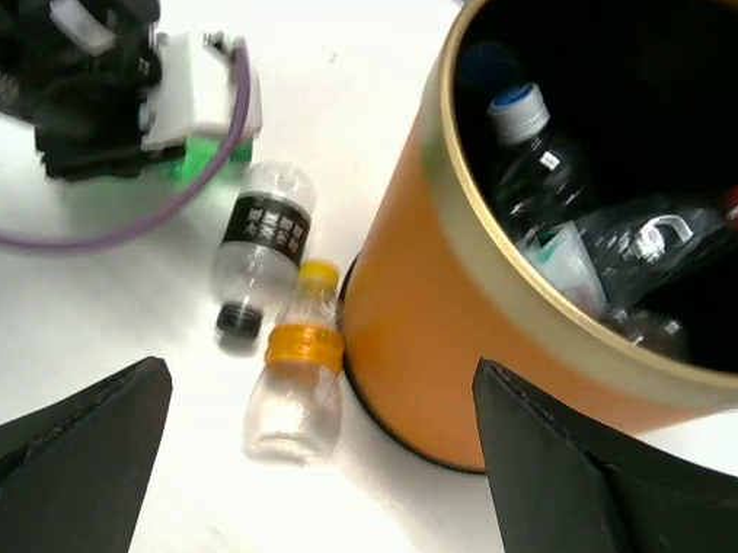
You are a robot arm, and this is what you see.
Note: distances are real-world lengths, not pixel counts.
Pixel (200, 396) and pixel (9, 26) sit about twenty-six centimetres from each other.
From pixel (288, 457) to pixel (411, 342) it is sixteen centimetres.
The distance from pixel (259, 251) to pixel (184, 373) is eleven centimetres.
